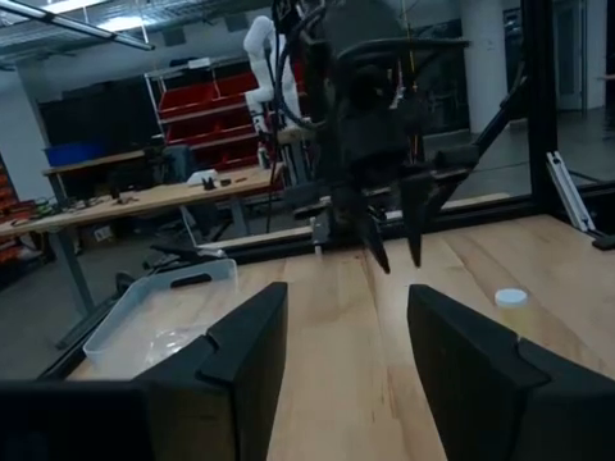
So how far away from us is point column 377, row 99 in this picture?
33.5 cm.

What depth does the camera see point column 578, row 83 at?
460.5 cm.

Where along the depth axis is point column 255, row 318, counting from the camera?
8.2 cm.

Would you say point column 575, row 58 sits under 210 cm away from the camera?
No.

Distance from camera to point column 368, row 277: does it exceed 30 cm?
Yes.

